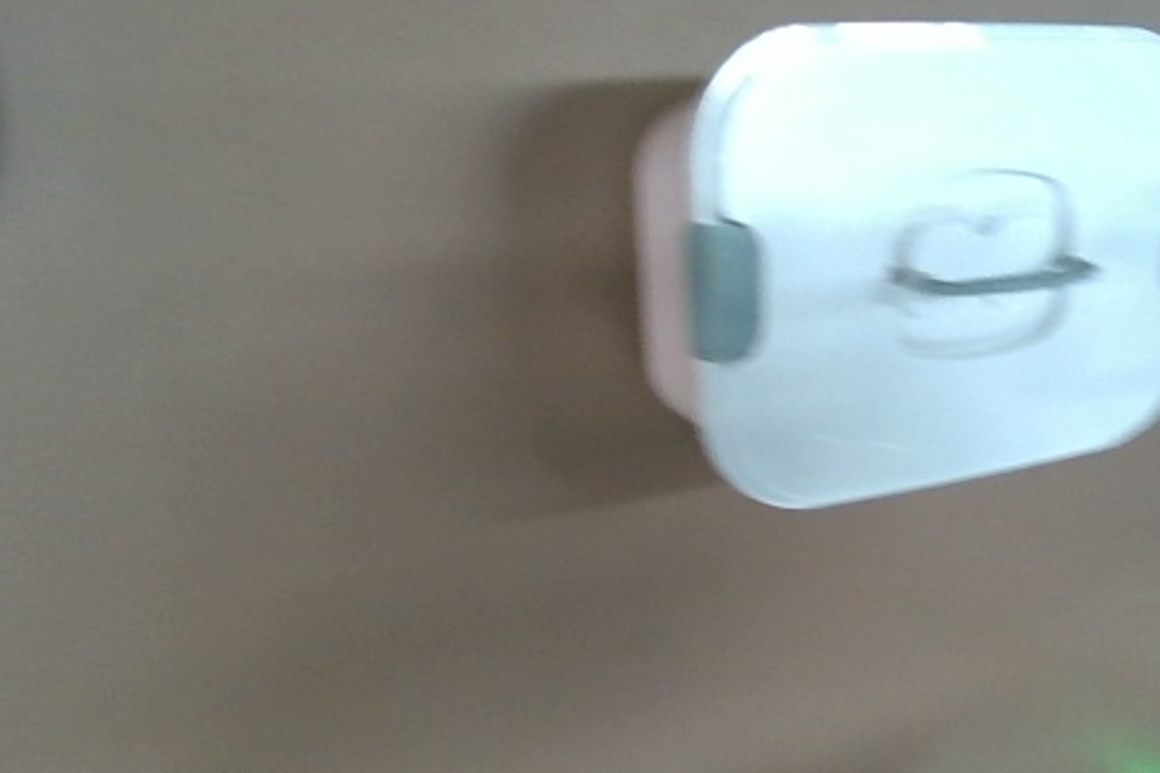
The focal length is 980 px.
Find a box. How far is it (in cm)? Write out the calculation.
Position in the image: (922, 167)
Edges: (925, 23), (925, 487)
Size in the image = 487 - 23 = 464 px
True size: about 24.0 cm
Distance = focal length * true size / size in the image = 980 * 24.0 / 464 = 50.7 cm
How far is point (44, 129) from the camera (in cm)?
47.2
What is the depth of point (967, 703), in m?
0.82
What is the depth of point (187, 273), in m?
0.51
